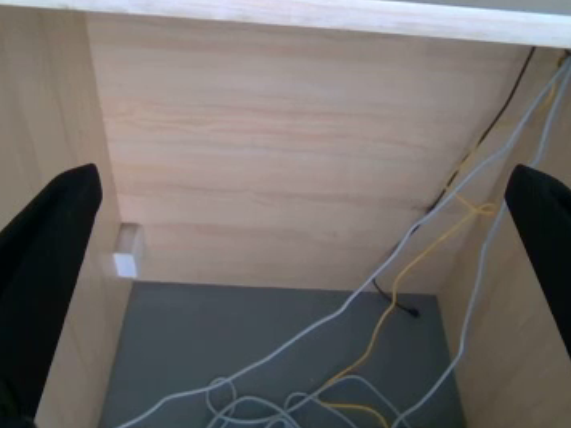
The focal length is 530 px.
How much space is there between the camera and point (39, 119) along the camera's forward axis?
63.9cm

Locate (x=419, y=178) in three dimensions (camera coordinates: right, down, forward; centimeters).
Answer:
(26.0, -6.8, 104.1)

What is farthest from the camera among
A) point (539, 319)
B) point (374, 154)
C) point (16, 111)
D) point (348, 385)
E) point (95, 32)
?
point (348, 385)

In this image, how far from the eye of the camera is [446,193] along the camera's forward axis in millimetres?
1061

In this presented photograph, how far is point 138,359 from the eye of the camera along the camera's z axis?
3.773 feet

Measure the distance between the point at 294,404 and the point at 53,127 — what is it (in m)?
0.741

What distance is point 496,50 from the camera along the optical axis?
2.784ft

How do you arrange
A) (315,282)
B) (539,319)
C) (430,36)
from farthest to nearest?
(315,282) > (539,319) > (430,36)

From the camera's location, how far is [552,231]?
116mm

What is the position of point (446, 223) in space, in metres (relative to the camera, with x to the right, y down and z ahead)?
(0.337, 0.021, 1.124)

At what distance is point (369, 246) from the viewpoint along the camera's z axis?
46.77 inches

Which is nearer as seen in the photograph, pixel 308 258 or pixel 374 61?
pixel 374 61

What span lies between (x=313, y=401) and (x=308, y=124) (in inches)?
22.86

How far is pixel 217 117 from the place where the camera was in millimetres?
925

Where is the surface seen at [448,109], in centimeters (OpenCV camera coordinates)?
(28.1, -17.9, 92.5)

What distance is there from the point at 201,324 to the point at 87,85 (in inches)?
23.89

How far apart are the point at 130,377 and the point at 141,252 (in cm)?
26.3

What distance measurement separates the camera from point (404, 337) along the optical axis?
1.229 m

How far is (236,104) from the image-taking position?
906 millimetres

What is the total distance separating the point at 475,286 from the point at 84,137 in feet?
2.640

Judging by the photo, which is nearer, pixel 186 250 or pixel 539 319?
pixel 539 319

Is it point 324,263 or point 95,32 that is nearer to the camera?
point 95,32

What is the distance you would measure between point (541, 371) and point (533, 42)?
771 millimetres
